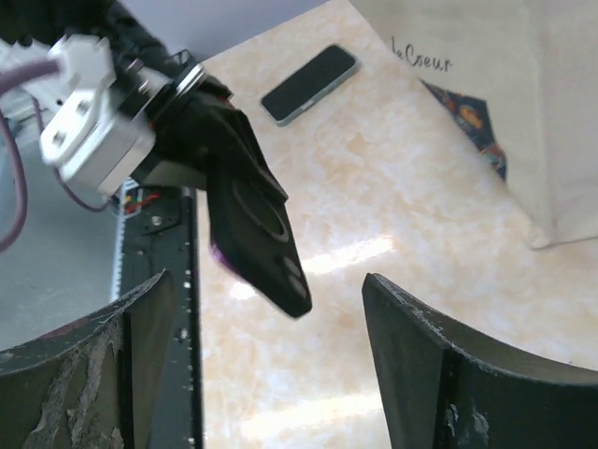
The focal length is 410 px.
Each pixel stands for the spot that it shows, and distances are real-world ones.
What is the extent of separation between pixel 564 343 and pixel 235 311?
33.1cm

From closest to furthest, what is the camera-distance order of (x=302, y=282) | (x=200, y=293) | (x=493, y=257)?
(x=302, y=282) → (x=493, y=257) → (x=200, y=293)

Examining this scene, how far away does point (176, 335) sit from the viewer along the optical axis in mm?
492

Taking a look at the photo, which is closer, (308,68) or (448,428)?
(448,428)

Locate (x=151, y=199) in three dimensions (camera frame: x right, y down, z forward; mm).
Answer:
(-228, -38, 613)

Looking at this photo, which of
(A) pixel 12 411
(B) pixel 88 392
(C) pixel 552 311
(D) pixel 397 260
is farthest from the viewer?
(D) pixel 397 260

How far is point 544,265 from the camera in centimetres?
39.0

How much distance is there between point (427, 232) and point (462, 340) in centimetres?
37.3

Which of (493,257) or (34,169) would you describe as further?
(34,169)

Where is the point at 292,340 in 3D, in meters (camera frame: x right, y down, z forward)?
(-0.007, 0.126, 0.442)

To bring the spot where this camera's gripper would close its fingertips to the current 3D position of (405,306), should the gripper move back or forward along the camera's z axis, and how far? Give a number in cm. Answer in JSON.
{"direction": "back", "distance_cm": 4.0}

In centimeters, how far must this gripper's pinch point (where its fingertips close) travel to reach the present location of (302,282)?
8.7

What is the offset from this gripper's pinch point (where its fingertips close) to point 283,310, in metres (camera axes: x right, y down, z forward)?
(0.003, 0.025, 0.069)

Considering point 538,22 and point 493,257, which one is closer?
point 538,22

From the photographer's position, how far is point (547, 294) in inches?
14.86

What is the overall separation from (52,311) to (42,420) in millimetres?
623

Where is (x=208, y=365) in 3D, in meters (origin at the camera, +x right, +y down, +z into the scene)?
(-0.105, 0.163, 0.462)

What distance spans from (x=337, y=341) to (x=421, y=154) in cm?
24.2

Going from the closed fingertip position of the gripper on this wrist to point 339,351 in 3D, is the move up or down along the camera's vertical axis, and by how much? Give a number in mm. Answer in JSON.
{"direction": "down", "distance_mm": 109}

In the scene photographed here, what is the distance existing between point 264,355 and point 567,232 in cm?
32.5

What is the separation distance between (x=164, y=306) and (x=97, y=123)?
9.4 centimetres

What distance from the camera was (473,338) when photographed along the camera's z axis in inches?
3.56

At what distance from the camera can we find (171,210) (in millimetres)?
587

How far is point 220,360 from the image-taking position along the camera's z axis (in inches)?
18.11

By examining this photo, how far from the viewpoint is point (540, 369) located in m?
0.07

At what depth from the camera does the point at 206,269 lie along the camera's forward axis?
0.53 metres

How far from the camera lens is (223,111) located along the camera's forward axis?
27.1cm
